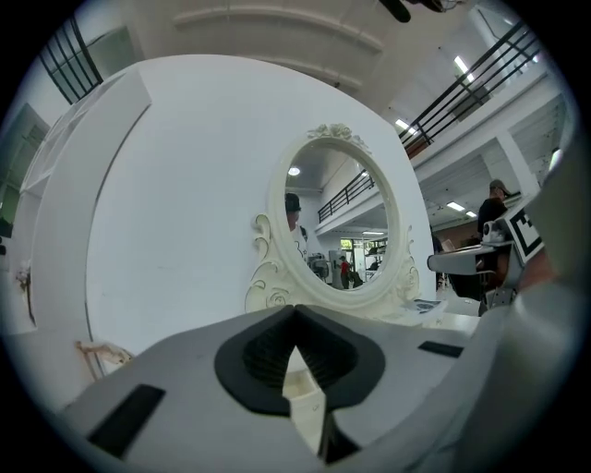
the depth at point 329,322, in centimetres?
7.1
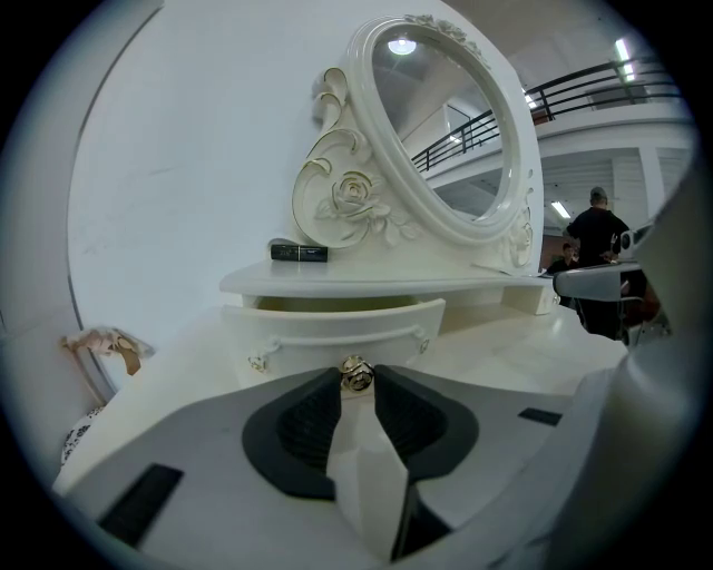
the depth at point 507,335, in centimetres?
21.7
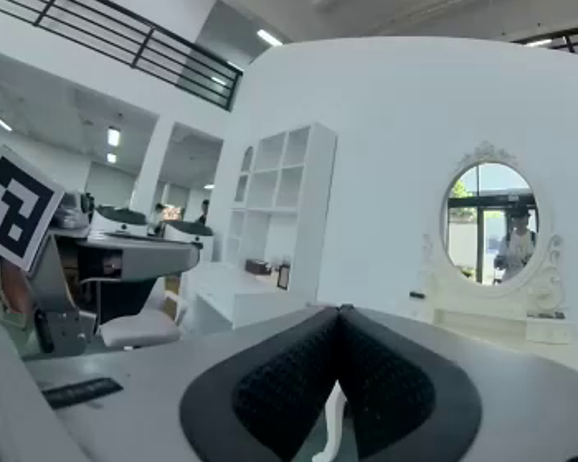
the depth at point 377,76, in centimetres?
149.2
